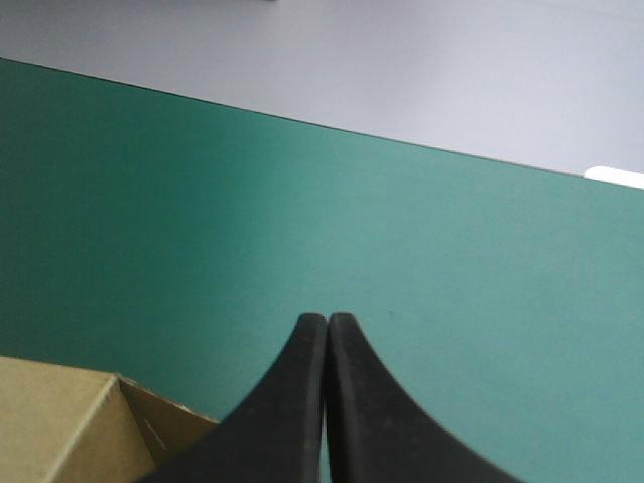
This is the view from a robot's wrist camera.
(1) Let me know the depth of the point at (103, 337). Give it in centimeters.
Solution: Somewhere near 44.4 centimeters.
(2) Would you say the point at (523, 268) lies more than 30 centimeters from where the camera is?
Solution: Yes
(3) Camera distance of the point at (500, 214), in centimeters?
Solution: Roughly 52.7 centimeters.
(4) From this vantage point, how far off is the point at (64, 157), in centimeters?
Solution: 55.1 centimeters from the camera.
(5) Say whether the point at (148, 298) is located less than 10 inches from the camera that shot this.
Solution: No
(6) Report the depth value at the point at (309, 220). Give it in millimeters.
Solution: I'd estimate 513 millimeters.
